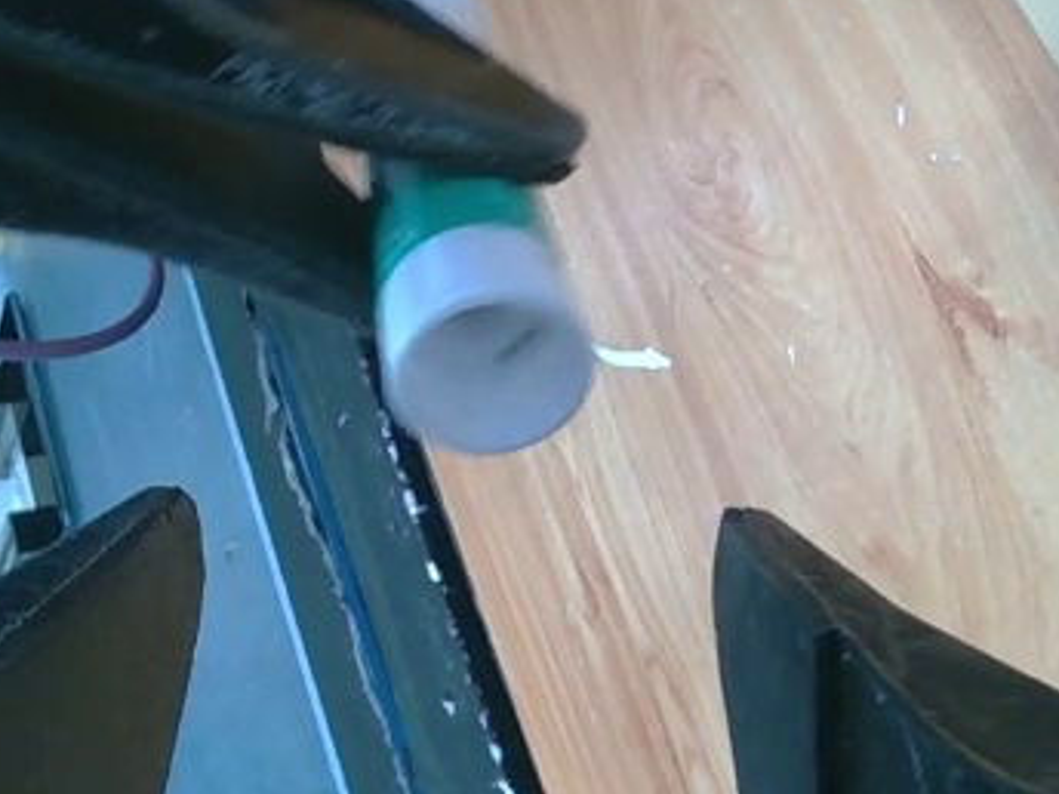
Q1. What depth does the camera see the green-and-white glue stick at, in inches? Reply in plain English.
A1. Along the camera's viewing axis, the green-and-white glue stick is 4.7 inches out.

Q2. From the image, estimate how long the green-and-white glue stick really is. [inches] Reply in plain English.
A2. In real life, the green-and-white glue stick is about 1.1 inches long.

Q3. gripper aperture needed for the green-and-white glue stick, in inches? Reply in plain English.
A3. From the image, the width of the green-and-white glue stick is estimated at 0.7 inches.

